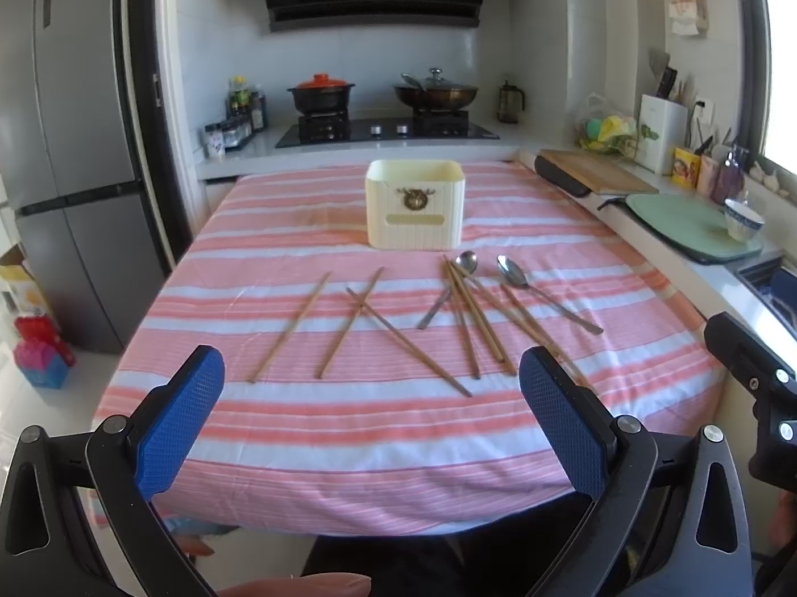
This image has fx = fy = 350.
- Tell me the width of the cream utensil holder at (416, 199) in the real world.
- 158 millimeters
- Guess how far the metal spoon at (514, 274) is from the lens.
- 499 millimeters
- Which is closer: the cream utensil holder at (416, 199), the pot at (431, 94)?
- the cream utensil holder
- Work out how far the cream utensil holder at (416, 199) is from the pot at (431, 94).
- 720 millimeters
